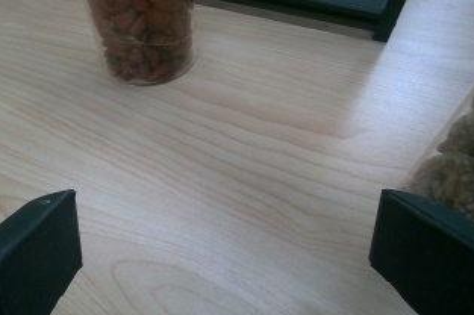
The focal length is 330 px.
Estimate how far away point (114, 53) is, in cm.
19.8
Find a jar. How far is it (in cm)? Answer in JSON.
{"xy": [143, 26], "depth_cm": 18.1}
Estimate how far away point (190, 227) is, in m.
0.151
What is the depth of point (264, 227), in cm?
14.8
